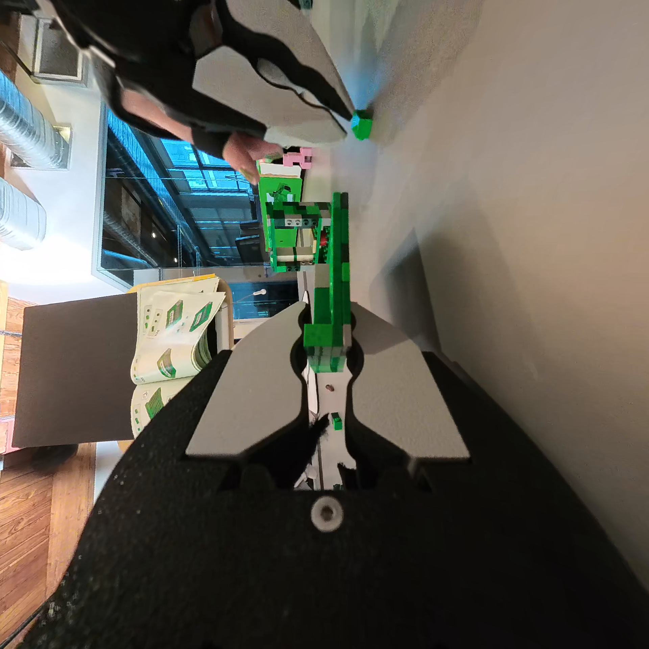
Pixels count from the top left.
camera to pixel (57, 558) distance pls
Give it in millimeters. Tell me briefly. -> Pixel (57, 558) has a depth from the camera of 3043 mm.
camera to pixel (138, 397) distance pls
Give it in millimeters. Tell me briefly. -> Pixel (138, 397) has a depth from the camera of 503 mm.
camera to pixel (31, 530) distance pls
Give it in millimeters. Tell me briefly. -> Pixel (31, 530) has a depth from the camera of 2864 mm.
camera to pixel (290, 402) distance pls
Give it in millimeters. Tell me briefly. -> Pixel (290, 402) has a depth from the camera of 76 mm.
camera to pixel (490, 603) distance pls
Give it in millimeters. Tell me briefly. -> Pixel (490, 603) has a depth from the camera of 40 mm.
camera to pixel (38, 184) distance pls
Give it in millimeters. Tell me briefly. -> Pixel (38, 184) has a depth from the camera of 2567 mm.
